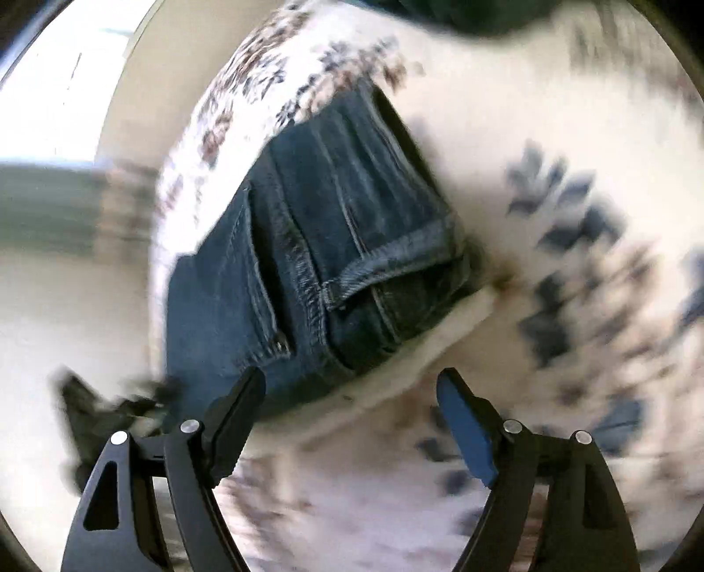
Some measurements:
From the lens, the point at (x=522, y=361) is about 4 inches away.
The camera is separated from the point at (x=448, y=504) by 5 inches.
The distance between the lens and the point at (x=488, y=477) is 2 inches.
The vector from the point at (x=522, y=361) to the point at (x=488, y=477) has a length of 3 inches.
